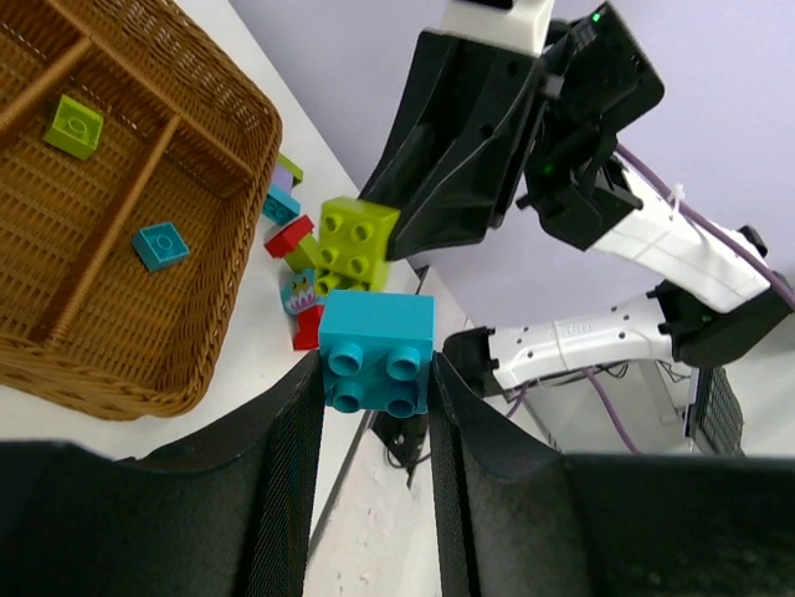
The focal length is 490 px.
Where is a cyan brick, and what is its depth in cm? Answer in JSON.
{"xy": [377, 335], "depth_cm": 12.8}
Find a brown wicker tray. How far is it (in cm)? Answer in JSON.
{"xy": [108, 338], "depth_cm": 36.4}
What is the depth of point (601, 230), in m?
0.37
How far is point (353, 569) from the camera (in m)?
0.49
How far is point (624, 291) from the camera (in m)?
0.85
